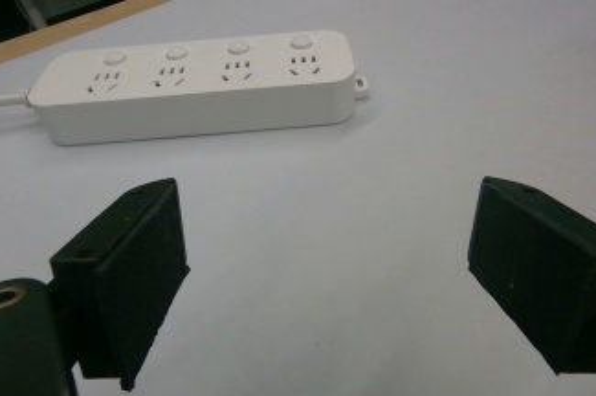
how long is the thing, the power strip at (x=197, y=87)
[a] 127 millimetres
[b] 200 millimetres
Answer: [b]
